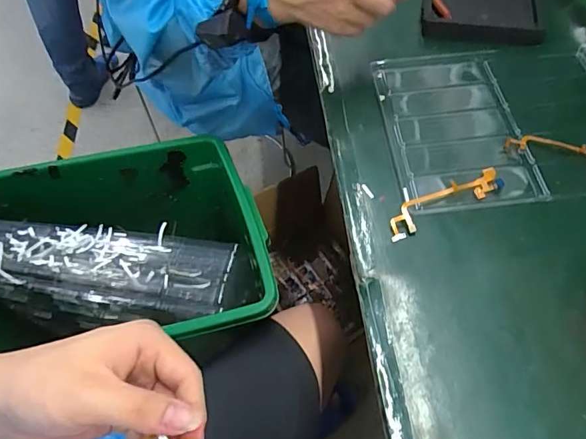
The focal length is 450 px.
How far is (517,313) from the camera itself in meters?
0.370

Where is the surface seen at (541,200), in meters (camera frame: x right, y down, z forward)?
(0.247, -0.019, 0.425)

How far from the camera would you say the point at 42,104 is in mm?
1655

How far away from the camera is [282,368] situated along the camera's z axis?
0.562m

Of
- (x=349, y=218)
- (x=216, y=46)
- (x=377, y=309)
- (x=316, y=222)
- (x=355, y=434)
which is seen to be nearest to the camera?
(x=377, y=309)

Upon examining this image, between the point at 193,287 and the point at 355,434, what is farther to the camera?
the point at 355,434

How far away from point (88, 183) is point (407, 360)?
570 millimetres

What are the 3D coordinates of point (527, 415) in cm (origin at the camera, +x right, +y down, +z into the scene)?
(17.7, 14.8, 32.7)

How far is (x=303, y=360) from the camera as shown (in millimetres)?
563

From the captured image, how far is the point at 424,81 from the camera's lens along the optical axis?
52.9 cm

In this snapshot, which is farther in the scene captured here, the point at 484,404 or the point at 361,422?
the point at 361,422

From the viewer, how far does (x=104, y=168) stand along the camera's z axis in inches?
27.41

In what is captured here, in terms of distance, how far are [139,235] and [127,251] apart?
0.090 feet

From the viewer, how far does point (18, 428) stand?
25.7cm

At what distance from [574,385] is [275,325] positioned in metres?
0.357

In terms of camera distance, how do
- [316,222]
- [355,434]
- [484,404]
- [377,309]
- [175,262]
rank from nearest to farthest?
[484,404] → [377,309] → [175,262] → [355,434] → [316,222]

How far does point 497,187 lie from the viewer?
430 mm

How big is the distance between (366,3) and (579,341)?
1.265ft

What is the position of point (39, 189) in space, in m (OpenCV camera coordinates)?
(-0.380, -0.046, 0.713)

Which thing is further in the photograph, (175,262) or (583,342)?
(175,262)

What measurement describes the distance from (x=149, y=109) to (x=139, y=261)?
880 millimetres

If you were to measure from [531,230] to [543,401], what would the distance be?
155 mm

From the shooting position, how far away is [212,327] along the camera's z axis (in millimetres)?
539
